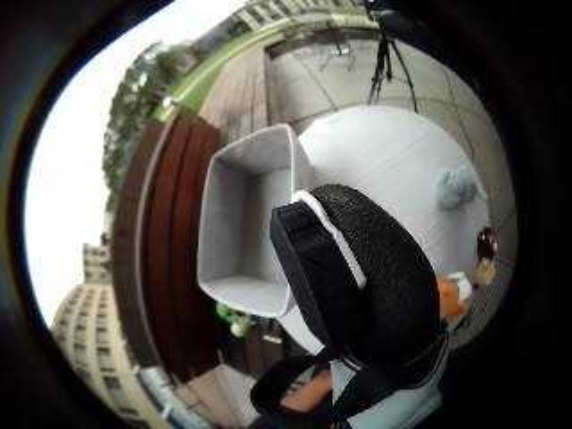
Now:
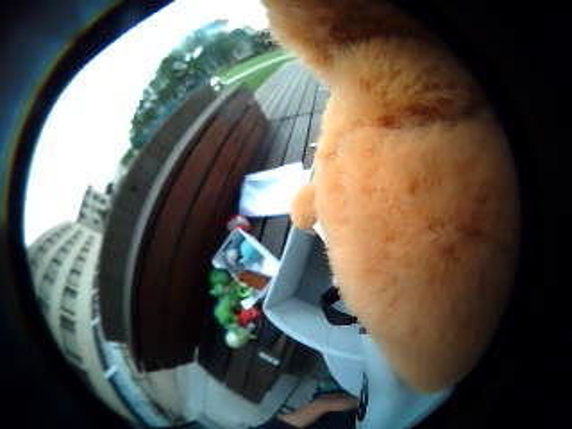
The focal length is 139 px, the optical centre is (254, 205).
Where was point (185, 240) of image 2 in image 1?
[173, 257]
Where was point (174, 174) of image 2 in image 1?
[147, 206]
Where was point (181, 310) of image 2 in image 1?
[191, 318]
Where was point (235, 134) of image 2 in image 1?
[189, 153]
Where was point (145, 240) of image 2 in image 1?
[142, 267]
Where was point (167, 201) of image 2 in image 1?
[148, 230]
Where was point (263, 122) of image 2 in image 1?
[214, 130]
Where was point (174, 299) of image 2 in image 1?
[182, 310]
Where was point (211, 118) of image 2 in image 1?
[164, 147]
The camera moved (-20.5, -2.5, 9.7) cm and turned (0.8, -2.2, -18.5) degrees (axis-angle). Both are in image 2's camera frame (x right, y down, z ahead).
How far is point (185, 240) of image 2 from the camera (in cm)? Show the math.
Same point in image 1: (173, 257)
Lens distortion: too large to triangulate
Estimated depth ≈ 79.4 cm
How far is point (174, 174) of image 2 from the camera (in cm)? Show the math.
Same point in image 1: (147, 206)
Lens distortion: too large to triangulate
Estimated depth ≈ 75.5 cm
